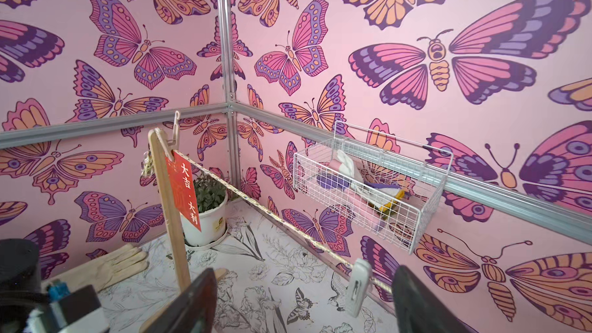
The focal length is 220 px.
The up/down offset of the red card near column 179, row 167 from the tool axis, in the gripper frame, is 9.5 centimetres down.
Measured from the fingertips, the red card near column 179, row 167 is 34.1 centimetres away.
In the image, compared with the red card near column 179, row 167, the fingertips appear lower.
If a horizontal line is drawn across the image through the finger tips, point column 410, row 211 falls above it.
